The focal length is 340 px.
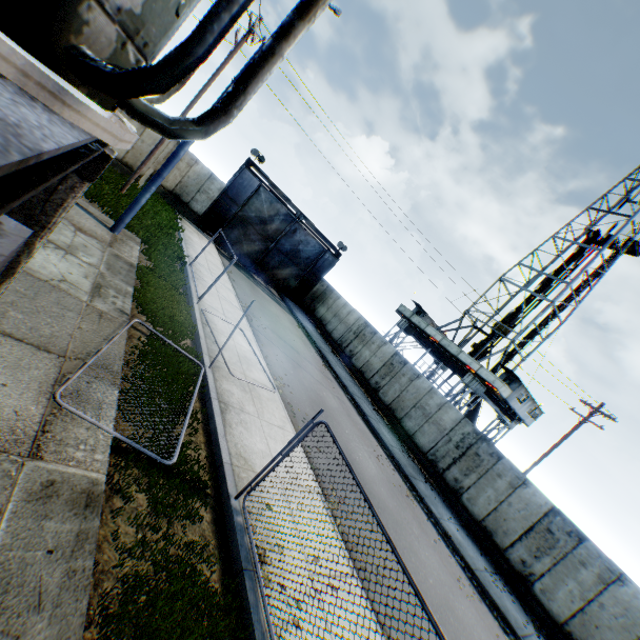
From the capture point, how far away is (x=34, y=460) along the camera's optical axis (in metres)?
3.89

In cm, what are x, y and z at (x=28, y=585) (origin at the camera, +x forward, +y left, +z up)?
(305, 264, -241)

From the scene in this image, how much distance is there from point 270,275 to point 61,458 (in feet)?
81.2

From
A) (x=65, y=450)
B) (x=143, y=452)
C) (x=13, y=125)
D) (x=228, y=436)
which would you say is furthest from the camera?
(x=228, y=436)

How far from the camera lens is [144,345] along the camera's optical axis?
300 inches

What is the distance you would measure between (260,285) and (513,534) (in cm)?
2055

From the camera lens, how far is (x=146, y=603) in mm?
3739

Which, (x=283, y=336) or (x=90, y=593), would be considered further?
(x=283, y=336)

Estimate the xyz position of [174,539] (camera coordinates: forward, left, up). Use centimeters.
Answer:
(460, 198, -298)

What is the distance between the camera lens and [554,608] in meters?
12.2

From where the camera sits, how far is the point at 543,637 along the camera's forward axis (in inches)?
453

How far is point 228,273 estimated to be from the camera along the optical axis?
20.8 m

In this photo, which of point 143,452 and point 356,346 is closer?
point 143,452

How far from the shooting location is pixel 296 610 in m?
5.01

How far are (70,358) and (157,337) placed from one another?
112 inches

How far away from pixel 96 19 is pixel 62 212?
1604 millimetres

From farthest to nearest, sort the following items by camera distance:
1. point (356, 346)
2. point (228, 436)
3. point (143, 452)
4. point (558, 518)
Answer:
point (356, 346)
point (558, 518)
point (228, 436)
point (143, 452)

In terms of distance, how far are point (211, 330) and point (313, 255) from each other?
19.2 m

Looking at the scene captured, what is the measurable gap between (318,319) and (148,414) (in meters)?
23.6

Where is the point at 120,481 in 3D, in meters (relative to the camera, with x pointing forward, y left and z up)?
(4.71, 2.79, -2.26)

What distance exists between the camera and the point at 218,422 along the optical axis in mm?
7224

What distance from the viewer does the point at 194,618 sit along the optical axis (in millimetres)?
3970
